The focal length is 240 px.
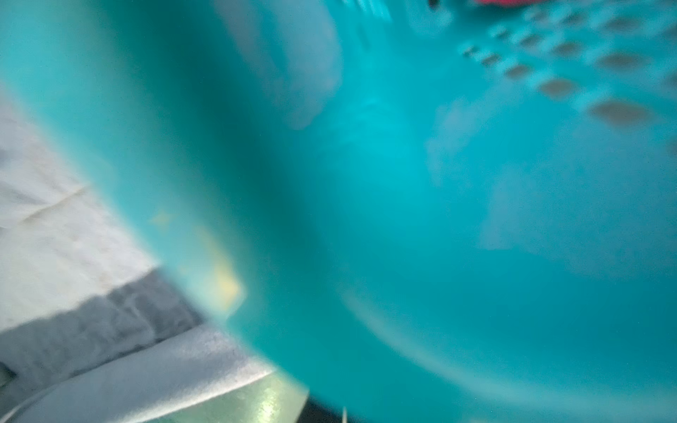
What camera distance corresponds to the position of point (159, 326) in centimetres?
19.1

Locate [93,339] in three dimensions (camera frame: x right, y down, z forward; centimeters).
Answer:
(-21.4, 11.5, 20.6)

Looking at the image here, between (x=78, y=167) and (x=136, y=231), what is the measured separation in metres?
0.045

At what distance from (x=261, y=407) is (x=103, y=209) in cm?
21.3

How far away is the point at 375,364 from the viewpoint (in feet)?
0.504

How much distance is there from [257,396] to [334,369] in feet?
0.703

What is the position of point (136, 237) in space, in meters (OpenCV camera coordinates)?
(-0.131, 0.023, 0.153)

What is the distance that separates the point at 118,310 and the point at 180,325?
1.96 inches

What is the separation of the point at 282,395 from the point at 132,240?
6.97 inches

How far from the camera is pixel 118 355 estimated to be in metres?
0.214

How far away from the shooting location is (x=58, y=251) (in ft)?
0.545

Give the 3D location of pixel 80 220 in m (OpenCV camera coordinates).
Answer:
(-0.167, 0.013, 0.153)

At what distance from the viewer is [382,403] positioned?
150 millimetres

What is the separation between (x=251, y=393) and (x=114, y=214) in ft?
0.609

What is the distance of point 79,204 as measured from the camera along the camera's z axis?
148 millimetres

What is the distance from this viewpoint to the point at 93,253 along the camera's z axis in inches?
6.45

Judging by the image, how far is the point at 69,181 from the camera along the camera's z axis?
0.464 feet

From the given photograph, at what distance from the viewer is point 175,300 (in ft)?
0.576
